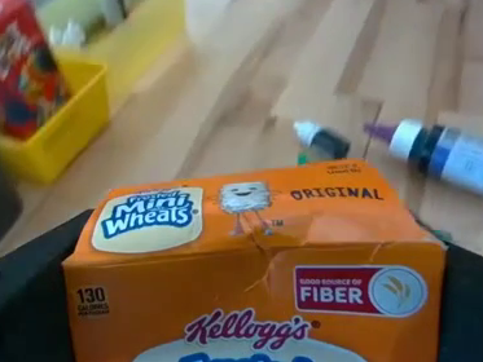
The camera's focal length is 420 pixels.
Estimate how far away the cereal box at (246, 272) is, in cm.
7.7
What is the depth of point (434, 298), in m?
0.075
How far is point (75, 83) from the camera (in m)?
0.395
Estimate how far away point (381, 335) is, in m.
0.076
